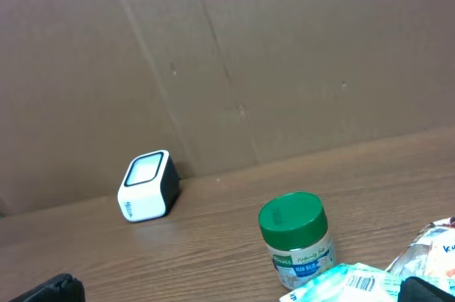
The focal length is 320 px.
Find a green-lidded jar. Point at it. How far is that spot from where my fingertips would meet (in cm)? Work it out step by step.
Where the fingertips would meet: at (246, 291), depth ≈ 9.5 cm
Green-lidded jar: at (292, 216), depth ≈ 30.0 cm
Forward = object depth - fingertip depth = 30.0 - 9.5 = 20.5 cm
Right of the fingertips ≈ 4.3 cm
Down from the fingertips ≈ 0.4 cm
Total distance = √(forward² + right² + down²) = √(20.5² + 4.3² + 0.4²) = 20.9 cm
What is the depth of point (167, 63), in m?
0.591
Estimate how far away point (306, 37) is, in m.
0.517
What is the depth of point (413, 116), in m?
0.537
